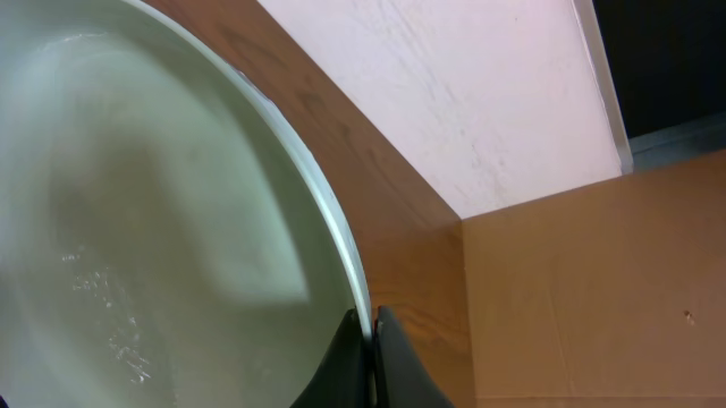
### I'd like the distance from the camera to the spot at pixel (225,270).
Depth: 11.8 cm.

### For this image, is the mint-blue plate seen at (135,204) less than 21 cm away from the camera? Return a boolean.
True

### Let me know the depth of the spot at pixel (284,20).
Maybe 54.4 cm.

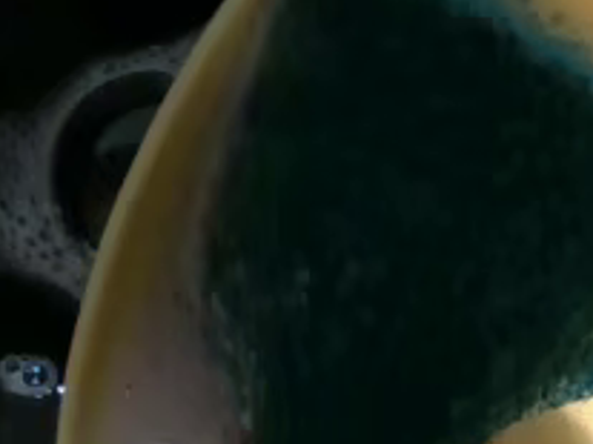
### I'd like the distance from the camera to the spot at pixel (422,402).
Depth: 8.2 cm.

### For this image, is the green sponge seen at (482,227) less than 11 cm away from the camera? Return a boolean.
True

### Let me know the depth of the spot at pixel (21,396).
Maybe 10.0 cm.

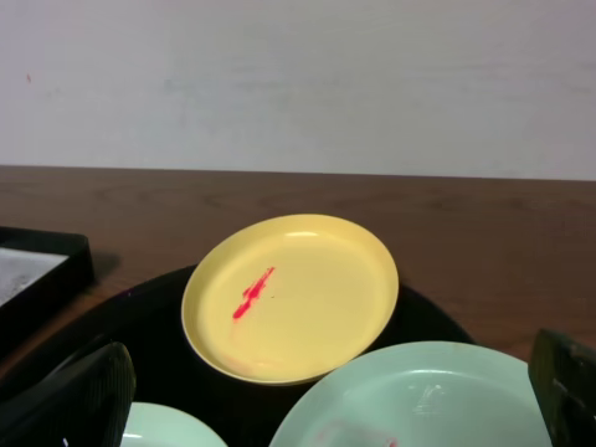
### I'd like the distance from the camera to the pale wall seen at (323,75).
Depth: 53.5 cm.

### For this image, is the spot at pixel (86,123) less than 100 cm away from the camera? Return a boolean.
True

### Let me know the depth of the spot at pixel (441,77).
Maybe 49.5 cm.

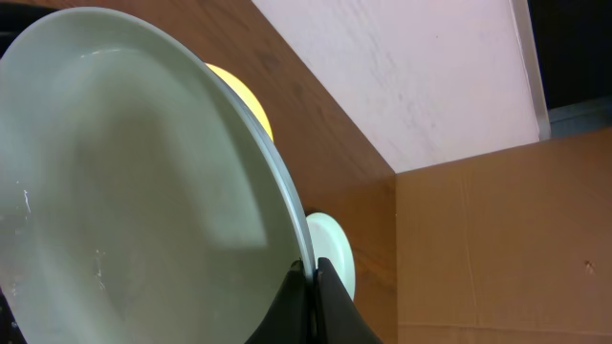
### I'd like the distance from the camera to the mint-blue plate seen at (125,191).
Depth: 13.7 cm.

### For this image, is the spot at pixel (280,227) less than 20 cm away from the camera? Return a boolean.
True

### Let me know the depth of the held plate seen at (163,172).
Maybe 12.8 cm.

